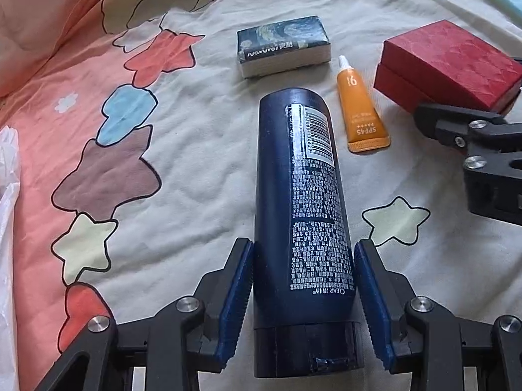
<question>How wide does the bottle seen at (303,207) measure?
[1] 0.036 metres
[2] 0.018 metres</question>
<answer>[1]</answer>
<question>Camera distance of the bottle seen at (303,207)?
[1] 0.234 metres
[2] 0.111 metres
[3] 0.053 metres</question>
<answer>[2]</answer>
